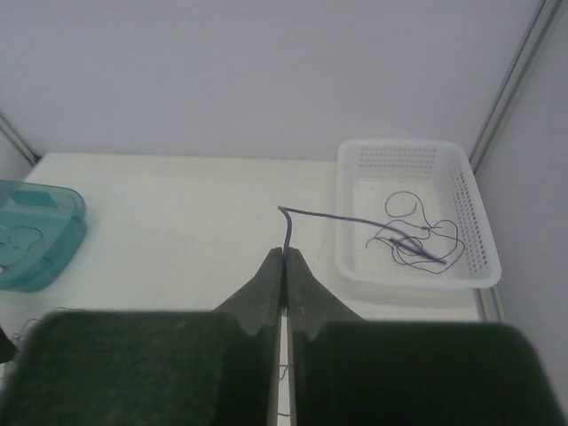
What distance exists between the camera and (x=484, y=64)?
638 millimetres

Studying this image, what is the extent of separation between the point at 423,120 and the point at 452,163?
0.113 m

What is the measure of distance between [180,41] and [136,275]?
0.487 metres

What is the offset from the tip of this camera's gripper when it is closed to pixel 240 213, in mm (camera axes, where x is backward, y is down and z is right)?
(-655, -20, -103)

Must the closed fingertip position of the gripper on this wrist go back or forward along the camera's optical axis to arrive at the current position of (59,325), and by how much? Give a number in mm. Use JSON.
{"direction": "back", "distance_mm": 118}

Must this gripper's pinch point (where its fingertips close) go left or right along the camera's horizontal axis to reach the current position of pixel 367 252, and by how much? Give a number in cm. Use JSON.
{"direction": "right", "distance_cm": 16.7}

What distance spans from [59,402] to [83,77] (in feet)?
3.085

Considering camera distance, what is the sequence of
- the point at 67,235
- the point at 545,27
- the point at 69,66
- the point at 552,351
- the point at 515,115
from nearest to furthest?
the point at 552,351
the point at 545,27
the point at 515,115
the point at 67,235
the point at 69,66

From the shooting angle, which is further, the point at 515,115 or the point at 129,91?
the point at 129,91

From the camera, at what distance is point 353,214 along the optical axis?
0.762 m

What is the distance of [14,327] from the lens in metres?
0.660

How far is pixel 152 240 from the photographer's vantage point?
0.777 meters

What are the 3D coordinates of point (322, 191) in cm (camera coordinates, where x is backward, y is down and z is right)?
(-82.9, -5.5, 8.8)

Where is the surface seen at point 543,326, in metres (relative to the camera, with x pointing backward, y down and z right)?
(-0.540, 0.178, 0.408)

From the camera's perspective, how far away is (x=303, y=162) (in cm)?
89.1

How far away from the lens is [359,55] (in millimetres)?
658

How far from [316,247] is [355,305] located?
148 mm

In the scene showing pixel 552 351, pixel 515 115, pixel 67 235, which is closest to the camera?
pixel 552 351

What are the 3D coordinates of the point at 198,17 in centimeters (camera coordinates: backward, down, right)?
(-64.3, -36.8, -16.4)

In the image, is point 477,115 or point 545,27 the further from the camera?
point 477,115

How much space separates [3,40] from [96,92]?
0.637 feet

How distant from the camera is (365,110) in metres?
0.752

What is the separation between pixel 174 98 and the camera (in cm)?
80.0

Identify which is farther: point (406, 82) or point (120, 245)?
point (120, 245)

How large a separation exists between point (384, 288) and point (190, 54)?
24.14 inches

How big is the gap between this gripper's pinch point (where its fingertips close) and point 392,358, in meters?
0.120

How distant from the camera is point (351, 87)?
0.714 m
